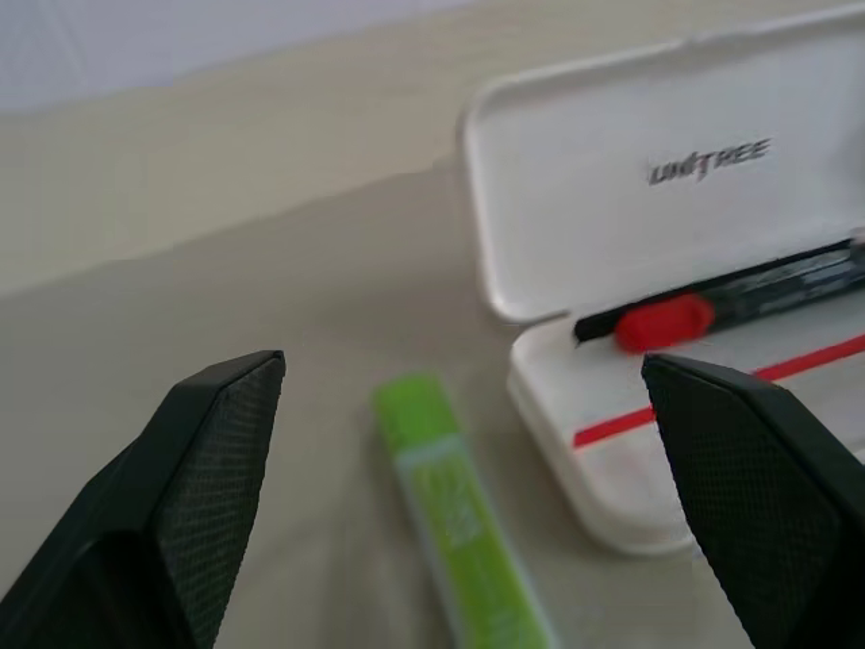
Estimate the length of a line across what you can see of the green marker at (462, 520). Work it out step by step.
Physical size ≈ 2.1 cm
Edge pixels: (421, 539), (490, 508)
Apparent size = √((490 − 421)² + (539 − 508)²) = 76 px
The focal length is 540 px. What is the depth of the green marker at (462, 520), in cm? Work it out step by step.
Depth = focal length × physical size ÷ apparent size = 540 × 2.1 ÷ 76 = 14.9 cm
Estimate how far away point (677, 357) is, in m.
0.099
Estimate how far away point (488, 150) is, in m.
0.192
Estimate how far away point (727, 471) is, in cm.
7.7
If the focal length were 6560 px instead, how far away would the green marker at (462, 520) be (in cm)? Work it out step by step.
Depth = focal length × physical size ÷ apparent size = 6560 × 2.1 ÷ 76 = 181.3 cm
